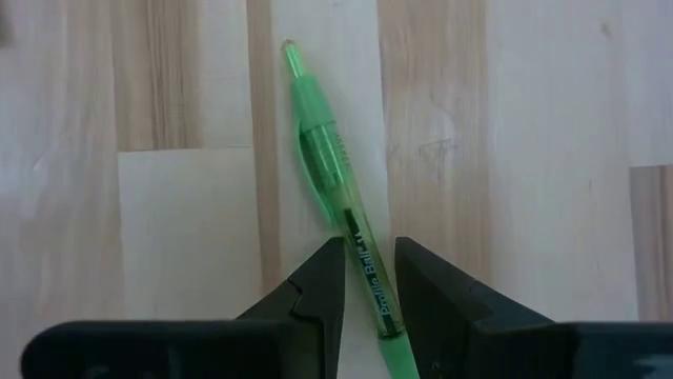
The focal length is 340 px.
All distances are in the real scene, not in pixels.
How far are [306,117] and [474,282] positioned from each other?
0.07 meters

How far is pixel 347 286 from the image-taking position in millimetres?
114

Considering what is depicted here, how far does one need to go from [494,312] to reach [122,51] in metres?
0.13

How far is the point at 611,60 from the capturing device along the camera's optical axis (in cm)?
12.2

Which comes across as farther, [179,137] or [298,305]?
[179,137]

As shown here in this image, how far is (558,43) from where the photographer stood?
120mm

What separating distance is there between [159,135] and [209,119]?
0.02 meters

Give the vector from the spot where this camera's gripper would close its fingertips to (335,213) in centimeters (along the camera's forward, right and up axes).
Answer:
(0.1, -1.1, 1.2)

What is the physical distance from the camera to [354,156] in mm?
115

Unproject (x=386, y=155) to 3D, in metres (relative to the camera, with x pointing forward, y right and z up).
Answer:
(0.116, 0.016, 0.013)

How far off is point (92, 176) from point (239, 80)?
5.6 cm

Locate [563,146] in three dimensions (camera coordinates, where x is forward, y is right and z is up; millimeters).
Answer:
(120, 80, 16)

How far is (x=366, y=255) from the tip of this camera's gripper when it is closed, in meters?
0.002

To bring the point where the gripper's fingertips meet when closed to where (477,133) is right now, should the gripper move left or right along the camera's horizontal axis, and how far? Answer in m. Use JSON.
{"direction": "right", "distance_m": 0.038}

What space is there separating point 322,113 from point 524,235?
0.08 meters

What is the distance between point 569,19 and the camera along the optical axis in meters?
0.12

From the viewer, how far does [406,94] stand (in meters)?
0.12

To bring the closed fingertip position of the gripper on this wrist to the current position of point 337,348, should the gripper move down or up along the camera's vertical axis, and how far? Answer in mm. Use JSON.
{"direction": "down", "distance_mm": 20}

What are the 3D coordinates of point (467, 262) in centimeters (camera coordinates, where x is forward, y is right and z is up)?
(11.7, 4.5, -2.4)

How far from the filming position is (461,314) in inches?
2.42

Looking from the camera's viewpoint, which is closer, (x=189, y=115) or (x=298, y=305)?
(x=298, y=305)

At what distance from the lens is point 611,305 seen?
0.397ft

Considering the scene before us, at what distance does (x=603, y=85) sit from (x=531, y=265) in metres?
0.07

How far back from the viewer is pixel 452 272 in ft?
0.26

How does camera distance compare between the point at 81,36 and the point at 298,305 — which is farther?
the point at 81,36
